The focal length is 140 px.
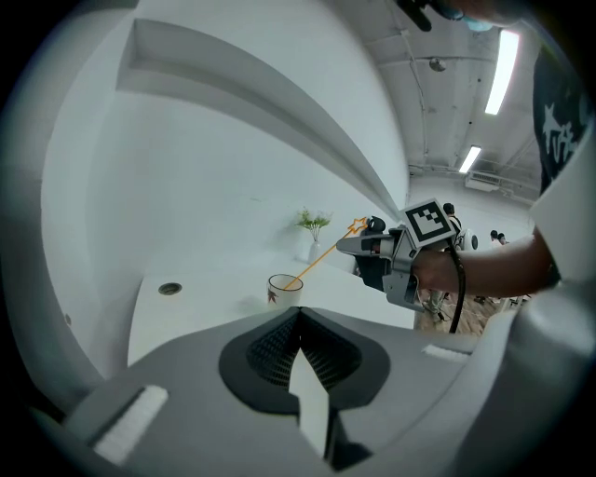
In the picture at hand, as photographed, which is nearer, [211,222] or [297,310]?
[297,310]

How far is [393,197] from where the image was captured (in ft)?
5.873

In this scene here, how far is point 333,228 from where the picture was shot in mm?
1006

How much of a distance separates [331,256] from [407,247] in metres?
0.921

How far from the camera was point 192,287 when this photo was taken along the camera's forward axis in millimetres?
339

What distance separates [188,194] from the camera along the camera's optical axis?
1.190 ft

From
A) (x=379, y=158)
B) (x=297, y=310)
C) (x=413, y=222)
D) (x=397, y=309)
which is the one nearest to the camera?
(x=297, y=310)

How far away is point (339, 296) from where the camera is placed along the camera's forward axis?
44.7cm

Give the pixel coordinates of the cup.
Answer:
(284, 289)

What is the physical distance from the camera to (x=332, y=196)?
920 millimetres

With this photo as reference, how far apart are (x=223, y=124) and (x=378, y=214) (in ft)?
6.826

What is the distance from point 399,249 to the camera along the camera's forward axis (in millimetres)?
170

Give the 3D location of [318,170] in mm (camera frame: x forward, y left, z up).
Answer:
(771, -122, 394)

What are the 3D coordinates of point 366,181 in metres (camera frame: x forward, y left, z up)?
(1.310, -0.705, 0.590)

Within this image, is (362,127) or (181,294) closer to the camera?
(181,294)

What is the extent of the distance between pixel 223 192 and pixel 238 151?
16.2cm

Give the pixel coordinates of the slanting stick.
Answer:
(313, 264)

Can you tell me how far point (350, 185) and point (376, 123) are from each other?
0.672 meters

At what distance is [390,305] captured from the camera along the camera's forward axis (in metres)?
0.413
